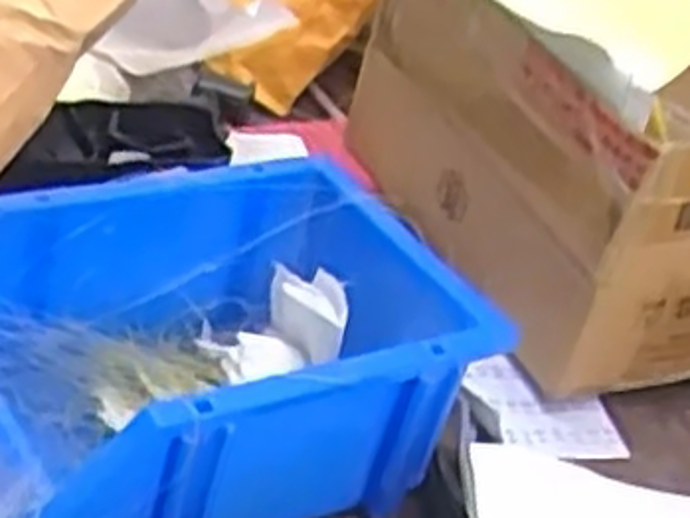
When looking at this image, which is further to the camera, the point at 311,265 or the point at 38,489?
the point at 311,265

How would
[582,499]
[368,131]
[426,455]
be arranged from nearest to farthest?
1. [426,455]
2. [582,499]
3. [368,131]

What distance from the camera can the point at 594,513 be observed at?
1.707ft

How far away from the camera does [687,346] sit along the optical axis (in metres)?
0.55

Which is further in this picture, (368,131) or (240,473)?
(368,131)

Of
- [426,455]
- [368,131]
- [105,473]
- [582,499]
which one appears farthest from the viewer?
[368,131]

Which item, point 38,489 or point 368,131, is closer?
point 38,489

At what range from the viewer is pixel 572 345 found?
52.7cm

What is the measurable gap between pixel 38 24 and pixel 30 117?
38 millimetres

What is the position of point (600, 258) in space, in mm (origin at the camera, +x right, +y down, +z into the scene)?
(94, 0, 503)

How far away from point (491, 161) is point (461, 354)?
0.429 feet

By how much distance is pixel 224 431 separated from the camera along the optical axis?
382 millimetres

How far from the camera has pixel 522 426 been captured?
1.776 ft

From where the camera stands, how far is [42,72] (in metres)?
0.49

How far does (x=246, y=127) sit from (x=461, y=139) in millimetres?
139

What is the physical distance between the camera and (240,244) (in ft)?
1.59

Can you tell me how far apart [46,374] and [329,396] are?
10.9cm

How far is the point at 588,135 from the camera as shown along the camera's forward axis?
1.631ft

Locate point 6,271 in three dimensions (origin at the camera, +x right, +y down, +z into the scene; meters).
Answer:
(-0.116, 0.004, 0.443)

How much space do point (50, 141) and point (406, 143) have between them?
0.16m

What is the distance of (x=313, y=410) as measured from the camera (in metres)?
0.40

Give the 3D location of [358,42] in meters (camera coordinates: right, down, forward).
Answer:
(0.007, -0.115, 0.702)

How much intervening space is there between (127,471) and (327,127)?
0.33 m
